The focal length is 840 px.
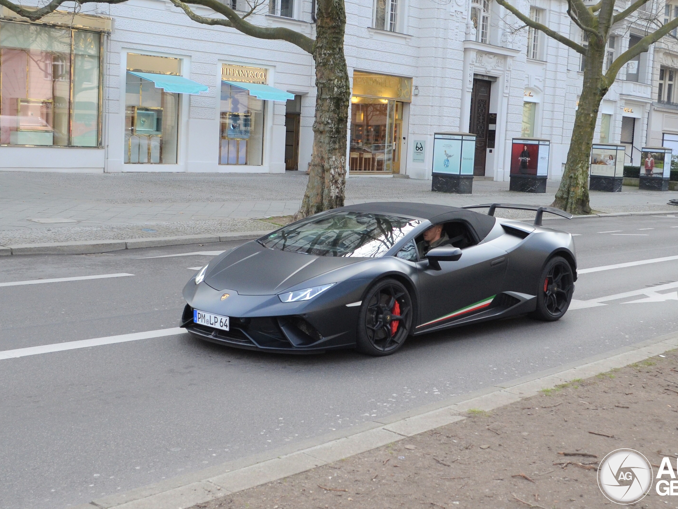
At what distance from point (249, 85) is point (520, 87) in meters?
14.6

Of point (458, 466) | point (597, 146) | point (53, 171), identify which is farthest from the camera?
point (597, 146)

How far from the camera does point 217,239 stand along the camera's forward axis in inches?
541

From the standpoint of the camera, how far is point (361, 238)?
7.06 m

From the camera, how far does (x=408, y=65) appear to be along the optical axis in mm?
32925

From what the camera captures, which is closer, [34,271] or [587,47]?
[34,271]

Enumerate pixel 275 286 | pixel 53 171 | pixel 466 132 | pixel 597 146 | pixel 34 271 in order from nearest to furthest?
pixel 275 286
pixel 34 271
pixel 53 171
pixel 466 132
pixel 597 146

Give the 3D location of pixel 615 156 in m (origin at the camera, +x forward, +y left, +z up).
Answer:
(32.69, -10.83, 3.83)

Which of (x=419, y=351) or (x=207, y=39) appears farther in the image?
(x=207, y=39)

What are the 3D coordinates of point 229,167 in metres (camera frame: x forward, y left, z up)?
(27.94, 3.63, 2.89)

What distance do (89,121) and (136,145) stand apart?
67.7 inches

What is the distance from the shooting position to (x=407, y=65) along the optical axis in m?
32.9

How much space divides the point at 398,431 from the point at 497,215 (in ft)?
51.3

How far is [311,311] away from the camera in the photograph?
6196mm

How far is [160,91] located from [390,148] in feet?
35.2

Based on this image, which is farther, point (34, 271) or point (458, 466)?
point (34, 271)

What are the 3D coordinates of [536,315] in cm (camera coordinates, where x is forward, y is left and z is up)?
(832, -197, -60)

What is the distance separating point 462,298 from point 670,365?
70.3 inches

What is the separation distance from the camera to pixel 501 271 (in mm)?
7639

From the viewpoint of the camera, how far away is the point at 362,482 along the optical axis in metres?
3.92

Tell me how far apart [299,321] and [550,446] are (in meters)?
2.34

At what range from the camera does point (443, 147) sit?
26273 millimetres

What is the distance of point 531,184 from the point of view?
2881 centimetres
